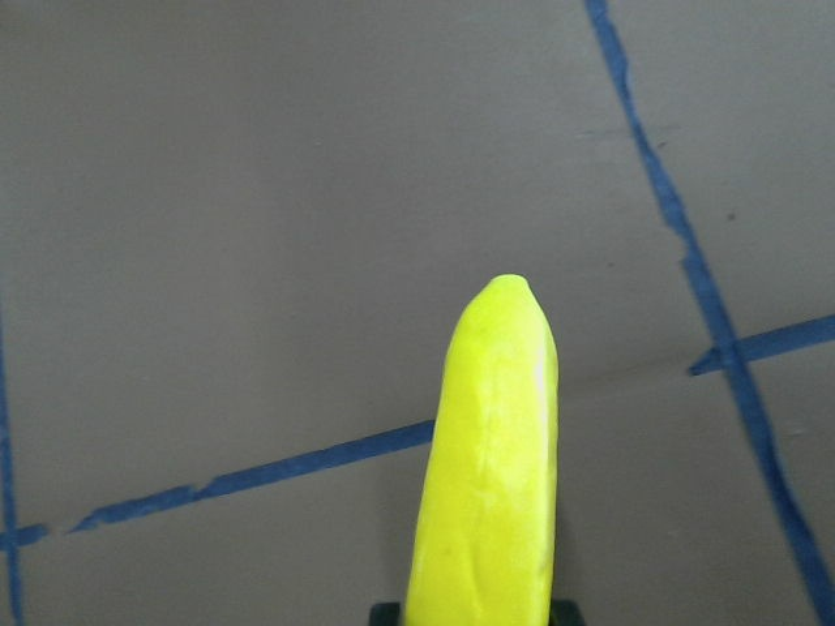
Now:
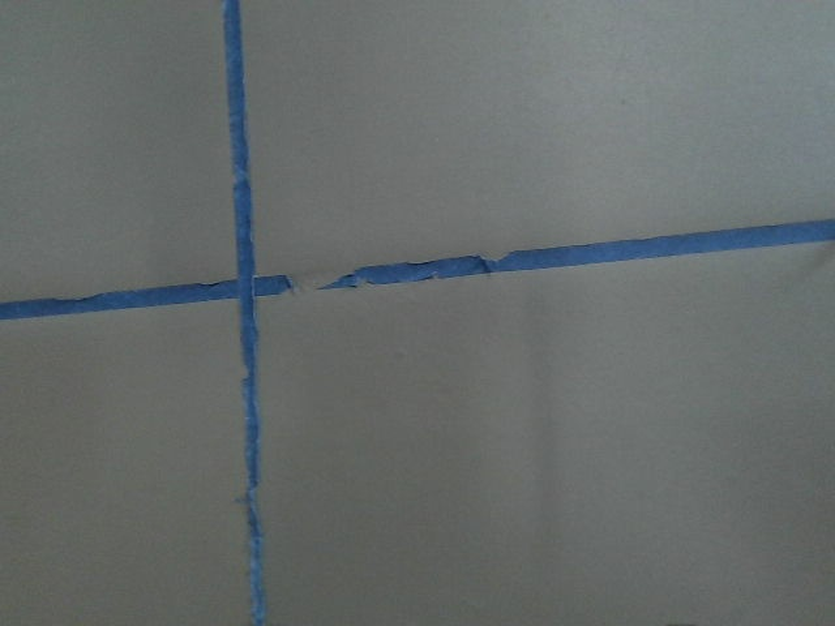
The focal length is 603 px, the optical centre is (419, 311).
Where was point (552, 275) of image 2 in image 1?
[252, 494]
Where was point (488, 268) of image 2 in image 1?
[199, 493]
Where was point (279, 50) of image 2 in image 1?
[32, 315]
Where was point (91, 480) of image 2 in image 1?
out of view
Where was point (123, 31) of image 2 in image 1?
out of view
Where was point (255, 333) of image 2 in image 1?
[21, 580]
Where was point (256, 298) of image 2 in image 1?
[21, 546]
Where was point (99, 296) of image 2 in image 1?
out of view
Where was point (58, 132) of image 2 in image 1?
out of view
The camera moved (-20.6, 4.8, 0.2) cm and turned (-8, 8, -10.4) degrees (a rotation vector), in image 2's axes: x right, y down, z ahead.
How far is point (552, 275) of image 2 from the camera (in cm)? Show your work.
Match in image 1: (252, 494)
Lens distortion: small
Without the rotation = (252, 494) rotated by (8, -8, 10.4) degrees = (140, 372)
Shift in x = 140 - 552 = -412 px
Pixels from centre = 140 - 419 = -279 px
Depth = (focal length * move right - pixels from centre * move ahead) / shift = (603 * (-20.6) - (-279) * 0.2) / (-412) = (-12421.8 - (-55.8)) / (-412) = -12366 / (-412) = 30.0 cm
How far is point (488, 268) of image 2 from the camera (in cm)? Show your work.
Match in image 1: (199, 493)
Lens distortion: small
Without the rotation = (199, 493) rotated by (8, -8, 10.4) degrees = (82, 362)
Shift in x = 82 - 488 = -406 px
Pixels from centre = 82 - 419 = -337 px
Depth = (focal length * move right - pixels from centre * move ahead) / shift = (603 * (-20.6) - (-337) * 0.2) / (-406) = (-12421.8 - (-67.4)) / (-406) = -12354.4 / (-406) = 30.4 cm
